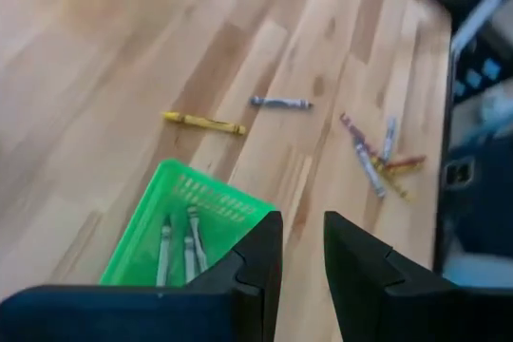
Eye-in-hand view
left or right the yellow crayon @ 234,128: left
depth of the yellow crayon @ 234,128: 14 inches
